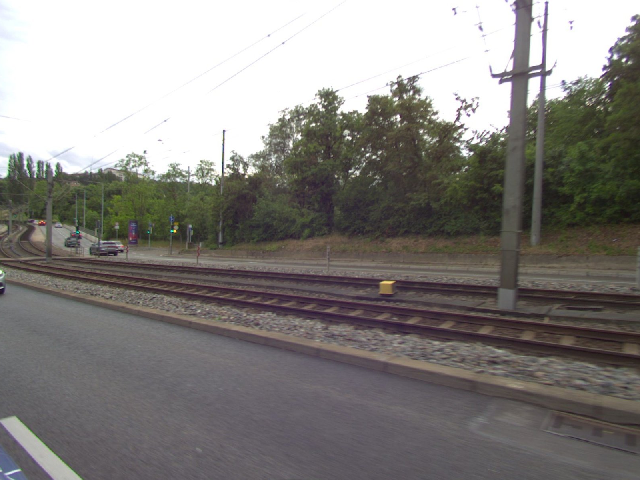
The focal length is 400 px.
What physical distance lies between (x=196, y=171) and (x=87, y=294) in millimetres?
58204

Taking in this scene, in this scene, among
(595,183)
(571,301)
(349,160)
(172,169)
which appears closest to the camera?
(571,301)

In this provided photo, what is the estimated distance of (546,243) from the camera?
66.3ft

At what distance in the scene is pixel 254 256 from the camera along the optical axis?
33.7 metres

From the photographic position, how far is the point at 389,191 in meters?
28.7

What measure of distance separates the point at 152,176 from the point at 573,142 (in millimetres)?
60430

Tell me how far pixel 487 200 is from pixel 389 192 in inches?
303

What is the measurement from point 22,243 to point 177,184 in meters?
28.9

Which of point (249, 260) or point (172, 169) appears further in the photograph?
point (172, 169)

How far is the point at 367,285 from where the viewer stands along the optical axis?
11.7 meters

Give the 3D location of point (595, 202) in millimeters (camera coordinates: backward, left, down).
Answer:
(-19329, -12729, -1713)

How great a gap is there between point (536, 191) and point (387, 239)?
9.10m

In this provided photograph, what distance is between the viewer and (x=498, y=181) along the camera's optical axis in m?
21.8

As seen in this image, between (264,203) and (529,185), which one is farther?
(264,203)

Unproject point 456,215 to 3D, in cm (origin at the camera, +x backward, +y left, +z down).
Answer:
(-2332, -776, -138)

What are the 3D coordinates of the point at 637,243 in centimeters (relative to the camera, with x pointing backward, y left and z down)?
(-1777, -1343, 12)

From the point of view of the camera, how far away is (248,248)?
35687mm

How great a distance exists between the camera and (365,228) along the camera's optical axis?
27962 mm

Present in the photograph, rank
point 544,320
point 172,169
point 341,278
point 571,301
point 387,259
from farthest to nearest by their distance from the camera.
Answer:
point 172,169, point 387,259, point 341,278, point 571,301, point 544,320

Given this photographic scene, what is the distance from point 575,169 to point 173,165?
57595 mm

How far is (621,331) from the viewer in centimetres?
671

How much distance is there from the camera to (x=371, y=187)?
93.2 ft

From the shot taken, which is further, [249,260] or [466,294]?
[249,260]
